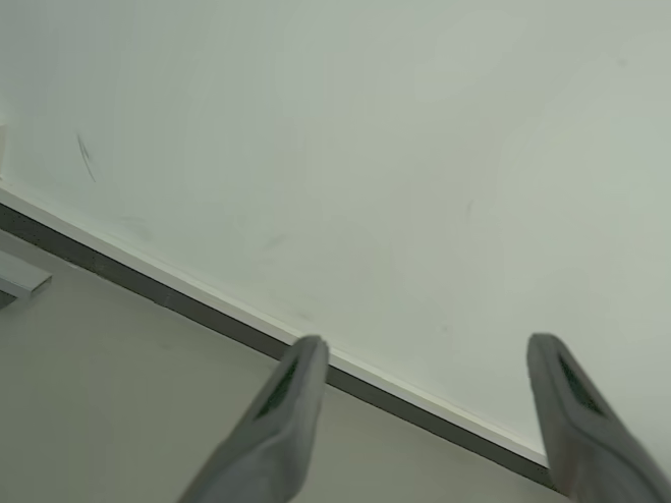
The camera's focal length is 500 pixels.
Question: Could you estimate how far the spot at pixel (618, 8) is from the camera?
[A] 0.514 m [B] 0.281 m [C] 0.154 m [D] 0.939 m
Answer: [A] 0.514 m

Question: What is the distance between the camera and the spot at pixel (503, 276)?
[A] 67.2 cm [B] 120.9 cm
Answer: [A] 67.2 cm

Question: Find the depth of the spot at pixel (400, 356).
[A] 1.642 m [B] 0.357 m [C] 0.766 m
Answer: [C] 0.766 m

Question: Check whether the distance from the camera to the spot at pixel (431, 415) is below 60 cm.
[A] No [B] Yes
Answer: [A] No

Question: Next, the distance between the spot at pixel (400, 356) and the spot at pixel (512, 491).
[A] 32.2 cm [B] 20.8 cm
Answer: [A] 32.2 cm

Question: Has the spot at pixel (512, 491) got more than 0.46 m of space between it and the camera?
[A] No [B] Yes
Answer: [B] Yes

